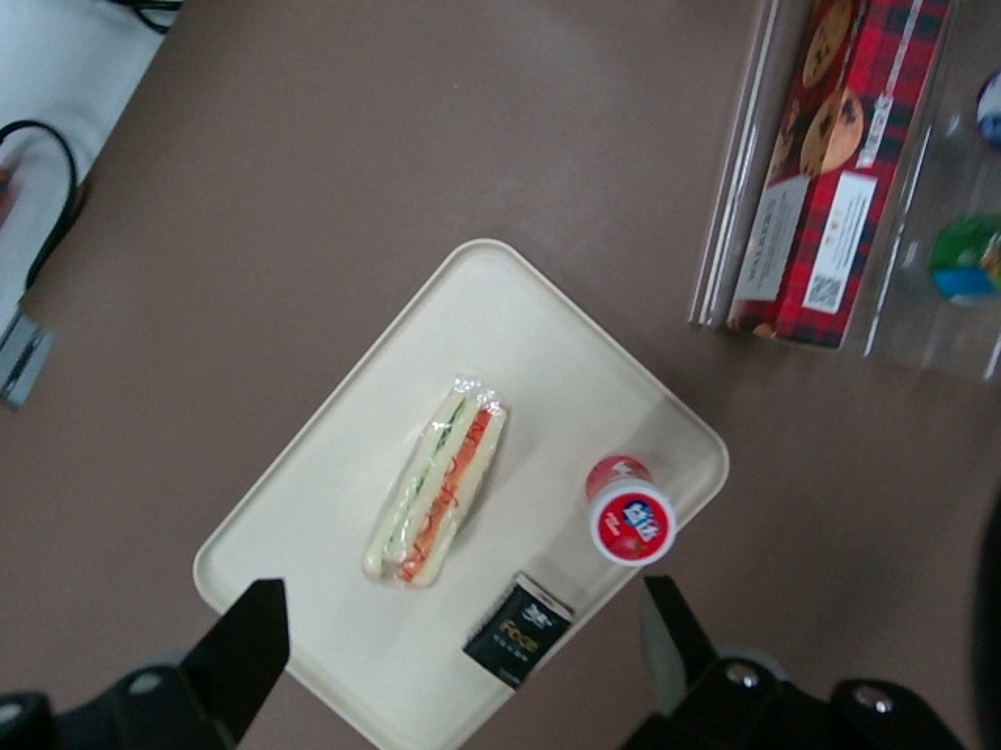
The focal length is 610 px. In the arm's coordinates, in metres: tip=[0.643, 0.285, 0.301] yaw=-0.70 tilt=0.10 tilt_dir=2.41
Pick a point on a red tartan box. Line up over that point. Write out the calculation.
Red tartan box: at (864, 61)
Where the gripper would land: (537, 395)
Error right in the picture ≈ 0.179 m
Error up in the picture ≈ 0.193 m
Picture right, in the arm's axes = (cos(yaw), sin(yaw)) = (cos(-0.70), sin(-0.70)) = (0.765, -0.644)
Picture up, in the arm's axes = (-sin(yaw), cos(yaw)) = (0.644, 0.765)
Move = error right × picture right + error up × picture up = 0.179 × (0.765, -0.644) + 0.193 × (0.644, 0.765) = (0.261, 0.032) m
Goal = tip + move = (0.643, 0.285) + (0.261, 0.032) = (0.904, 0.317) m
Length of the move = √(0.261² + 0.032²) = 0.263 m
Lined up before the move (within 0.02 m)? 0.263 ≥ 0.02, so no
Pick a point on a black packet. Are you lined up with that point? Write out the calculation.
Black packet: at (529, 621)
Where the gripper would land: (537, 395)
Error right in the picture ≈ -0.007 m
Error up in the picture ≈ -0.169 m
Picture right, in the arm's axes = (cos(yaw), sin(yaw)) = (cos(-0.70), sin(-0.70)) = (0.765, -0.644)
Picture up, in the arm's axes = (-sin(yaw), cos(yaw)) = (0.644, 0.765)
Move = error right × picture right + error up × picture up = -0.007 × (0.765, -0.644) + (-0.169) × (0.644, 0.765) = (-0.114, -0.125) m
Goal = tip + move = (0.643, 0.285) + (-0.114, -0.125) = (0.529, 0.160) m
Length of the move = √((-0.114)² + (-0.125)²) = 0.169 m
Lined up (within 0.02 m)? 0.169 ≥ 0.02, so no
